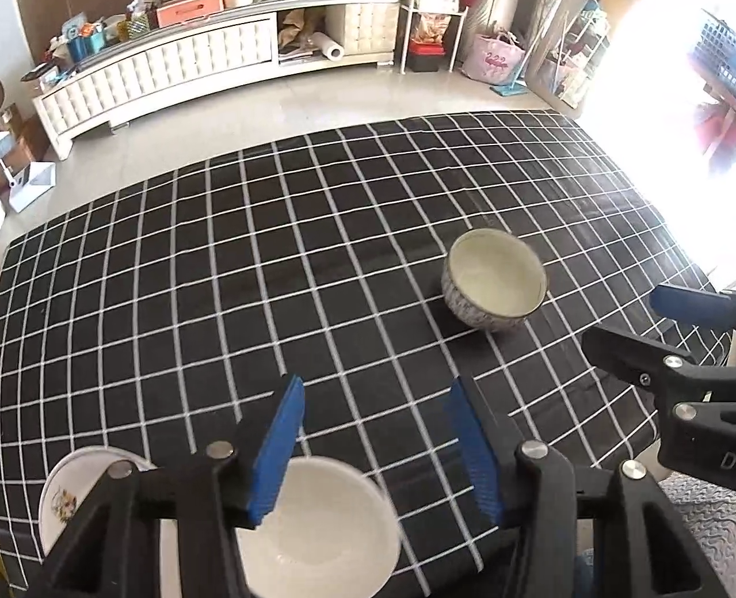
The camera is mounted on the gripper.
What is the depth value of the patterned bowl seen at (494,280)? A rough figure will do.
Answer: 32 cm
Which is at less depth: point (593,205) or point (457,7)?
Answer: Point (593,205)
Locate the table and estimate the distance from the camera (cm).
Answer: (197,306), 34 cm
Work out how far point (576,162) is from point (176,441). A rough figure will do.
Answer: 72 cm
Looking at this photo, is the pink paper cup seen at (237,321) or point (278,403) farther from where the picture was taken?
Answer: Not in this picture
